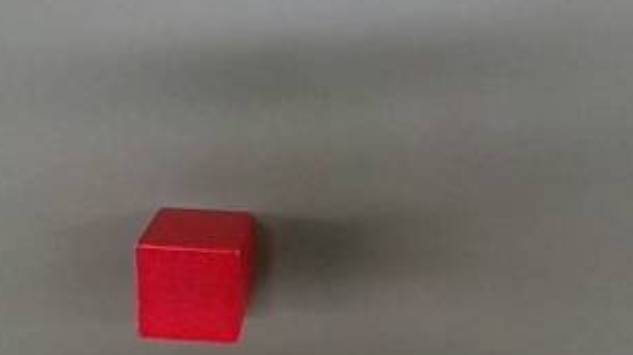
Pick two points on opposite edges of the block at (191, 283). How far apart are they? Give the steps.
Actual size ≈ 6.4 cm
Opposite edges: (188, 339), (197, 210)
Size in the image = √((197 − 188)² + (339 − 210)²) = 129 px
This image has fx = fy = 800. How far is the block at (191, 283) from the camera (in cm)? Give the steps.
Distance from the camera = focal length × actual size ÷ size in the image = 800 × 6.4 ÷ 129 = 39.7 cm
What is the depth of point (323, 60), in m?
0.39
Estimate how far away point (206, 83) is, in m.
0.39
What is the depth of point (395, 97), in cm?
38.9
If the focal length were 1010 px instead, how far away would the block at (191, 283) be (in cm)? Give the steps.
Distance from the camera = focal length × actual size ÷ size in the image = 1010 × 6.4 ÷ 129 = 50.1 cm
